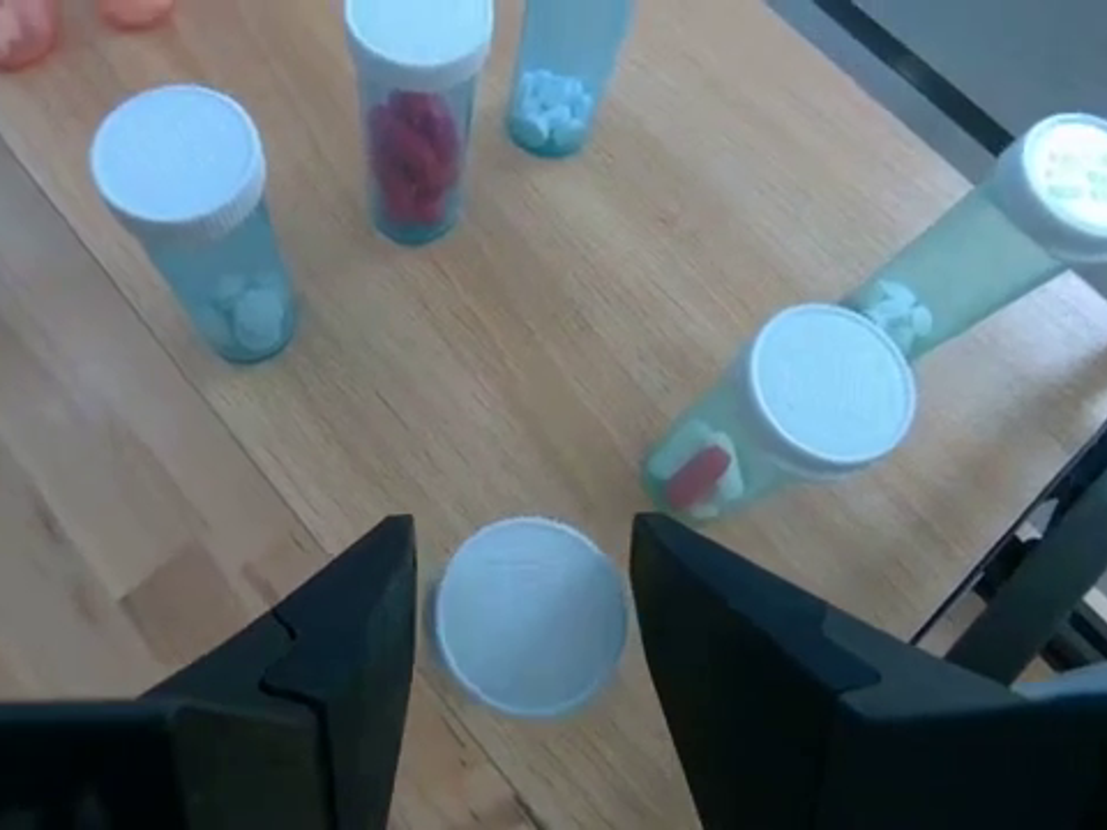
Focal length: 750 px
- Were the blue bottle seen at (566, 44) and the white cap seen at (176, 146) swapped, would the camera then see the blue bottle seen at (566, 44) to the right or left of the white cap seen at (176, 146)?
- left
- Sweeping a sheet leftward across the whole view, which ends up covered first: the blue bottle seen at (566, 44) or the white cap seen at (176, 146)?
- the blue bottle
